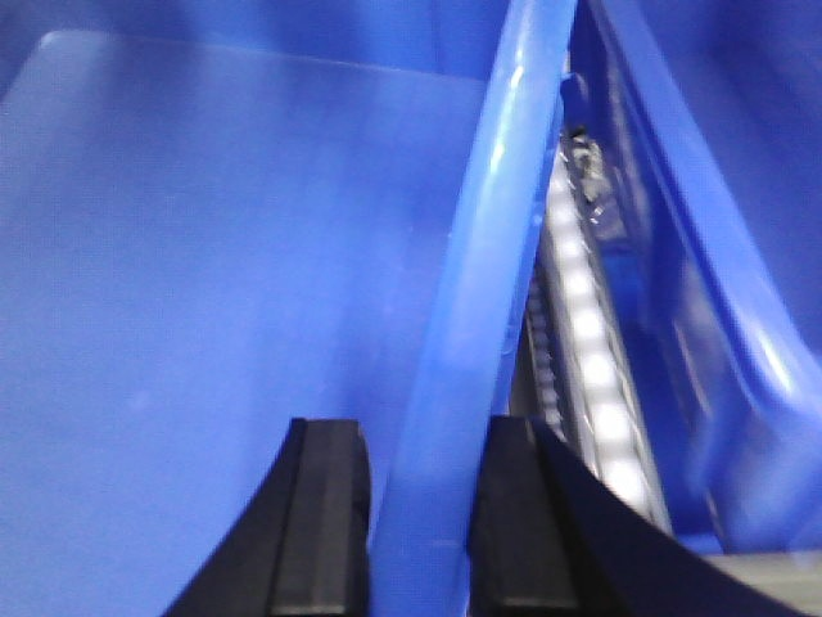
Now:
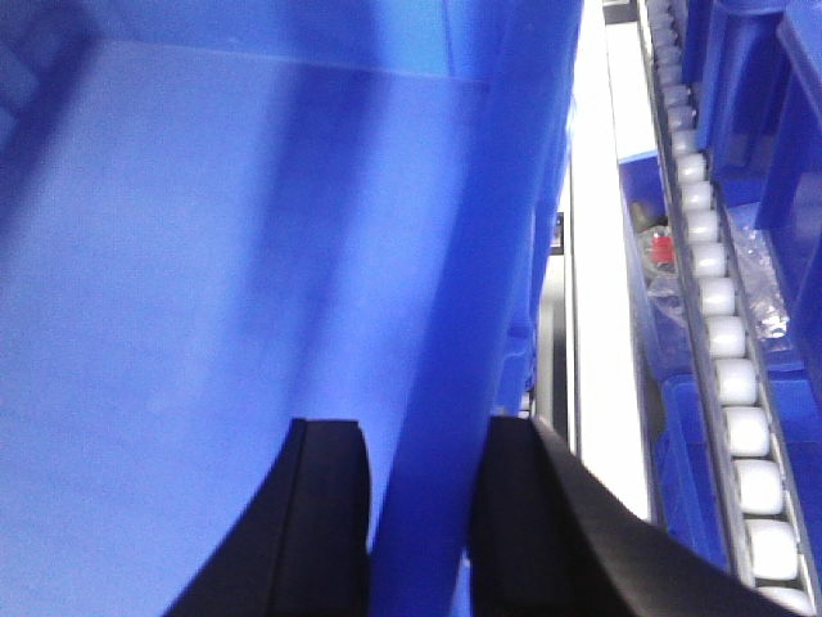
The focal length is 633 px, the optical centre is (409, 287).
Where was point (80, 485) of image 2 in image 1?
[58, 482]
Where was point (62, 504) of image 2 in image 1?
[40, 501]
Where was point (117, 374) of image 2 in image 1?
[96, 370]
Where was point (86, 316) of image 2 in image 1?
[64, 311]
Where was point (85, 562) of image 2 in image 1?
[64, 560]
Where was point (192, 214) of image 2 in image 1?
[172, 207]
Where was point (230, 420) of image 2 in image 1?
[211, 416]
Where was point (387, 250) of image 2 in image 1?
[370, 244]
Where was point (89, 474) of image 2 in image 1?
[67, 471]
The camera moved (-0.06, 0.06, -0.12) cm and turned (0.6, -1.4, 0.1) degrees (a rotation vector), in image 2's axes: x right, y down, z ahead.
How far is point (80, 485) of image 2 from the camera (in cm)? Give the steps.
Match in image 1: (58, 482)
Lens distortion: small
Without the rotation = (58, 482) rotated by (-0.6, 1.4, -0.1) degrees = (77, 487)
Disparity in x = 77 - 80 = -3 px, too small to triangulate
Depth by eye ~ 27.8 cm
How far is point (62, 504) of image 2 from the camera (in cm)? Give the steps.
Match in image 1: (40, 501)
Lens distortion: small
Without the rotation = (40, 501) rotated by (-0.6, 1.4, -0.1) degrees = (60, 506)
Disparity in x = 60 - 62 = -2 px, too small to triangulate
Depth by eye ~ 27.7 cm
